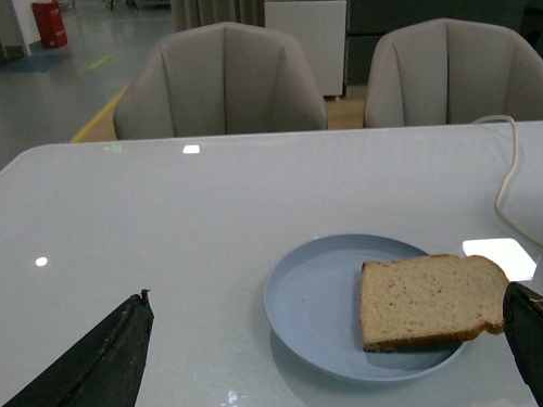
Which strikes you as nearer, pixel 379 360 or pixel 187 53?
pixel 379 360

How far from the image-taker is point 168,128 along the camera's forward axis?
1.02 meters

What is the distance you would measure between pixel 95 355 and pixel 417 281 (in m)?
0.39

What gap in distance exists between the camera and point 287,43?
991mm

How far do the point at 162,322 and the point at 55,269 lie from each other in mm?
178

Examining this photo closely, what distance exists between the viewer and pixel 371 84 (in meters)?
0.96

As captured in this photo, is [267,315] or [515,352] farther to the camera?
[267,315]

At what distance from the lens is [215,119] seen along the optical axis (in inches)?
41.20

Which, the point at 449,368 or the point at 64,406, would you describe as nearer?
the point at 64,406

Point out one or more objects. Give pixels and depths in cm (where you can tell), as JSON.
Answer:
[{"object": "plate", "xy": [303, 304], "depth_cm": 44.6}, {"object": "white cord", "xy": [504, 185]}]

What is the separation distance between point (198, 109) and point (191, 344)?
0.72 meters

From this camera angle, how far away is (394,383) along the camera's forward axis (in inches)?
13.64

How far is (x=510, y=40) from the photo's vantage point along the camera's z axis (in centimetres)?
98.7

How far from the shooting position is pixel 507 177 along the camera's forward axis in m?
0.66

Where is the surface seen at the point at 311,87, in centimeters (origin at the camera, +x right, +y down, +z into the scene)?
(8.8, -25.6, 95.2)

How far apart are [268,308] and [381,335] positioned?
0.11 metres

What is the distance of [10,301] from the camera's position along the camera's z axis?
479 millimetres

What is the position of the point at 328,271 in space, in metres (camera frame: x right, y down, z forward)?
(0.064, 0.076, 0.485)
